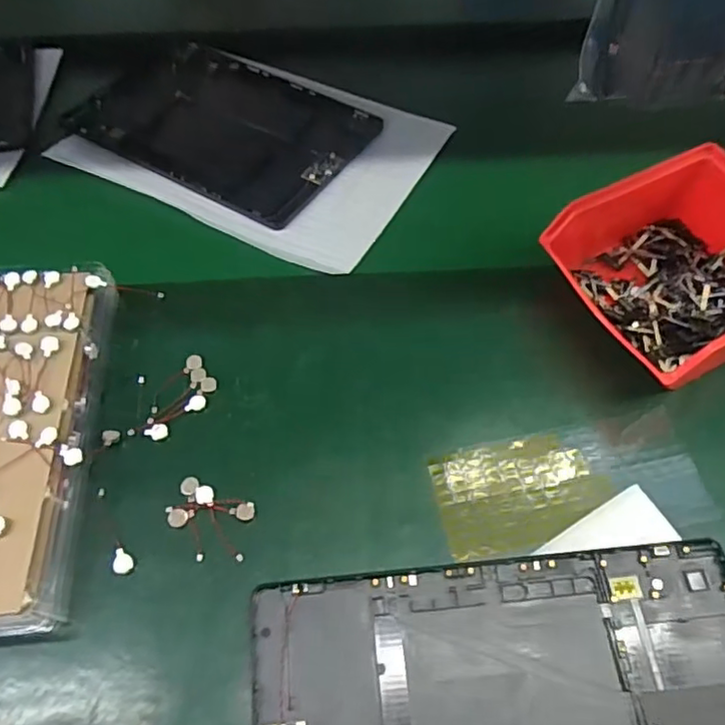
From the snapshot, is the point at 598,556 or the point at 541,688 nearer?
the point at 541,688

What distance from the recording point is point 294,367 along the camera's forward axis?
1.220 feet

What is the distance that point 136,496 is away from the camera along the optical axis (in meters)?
0.33

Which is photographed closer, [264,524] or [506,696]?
[506,696]

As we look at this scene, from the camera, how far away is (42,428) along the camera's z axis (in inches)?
12.47

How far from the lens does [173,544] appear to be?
31.6cm

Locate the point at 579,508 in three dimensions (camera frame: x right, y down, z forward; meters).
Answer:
(0.117, 0.079, 0.324)

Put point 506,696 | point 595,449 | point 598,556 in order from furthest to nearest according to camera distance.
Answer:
point 595,449
point 598,556
point 506,696

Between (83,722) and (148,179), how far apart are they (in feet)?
1.18

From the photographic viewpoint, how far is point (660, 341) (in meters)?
0.37

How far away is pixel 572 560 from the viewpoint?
305mm

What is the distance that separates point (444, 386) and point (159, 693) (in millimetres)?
220

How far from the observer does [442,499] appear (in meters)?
0.33

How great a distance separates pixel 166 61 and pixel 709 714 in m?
0.62

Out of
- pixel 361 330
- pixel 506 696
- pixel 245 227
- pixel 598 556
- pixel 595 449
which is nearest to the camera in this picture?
pixel 506 696

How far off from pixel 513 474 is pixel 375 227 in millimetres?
212

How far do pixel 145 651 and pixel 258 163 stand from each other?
36.0 cm

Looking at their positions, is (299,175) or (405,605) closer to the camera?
(405,605)

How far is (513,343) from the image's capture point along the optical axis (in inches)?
15.12

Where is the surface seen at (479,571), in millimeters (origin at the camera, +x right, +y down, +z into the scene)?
(59, 105, 302)

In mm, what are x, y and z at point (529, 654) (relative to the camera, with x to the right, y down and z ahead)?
(79, 138, 284)

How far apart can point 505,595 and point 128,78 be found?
1.716 feet

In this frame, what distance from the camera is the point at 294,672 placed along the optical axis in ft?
0.92
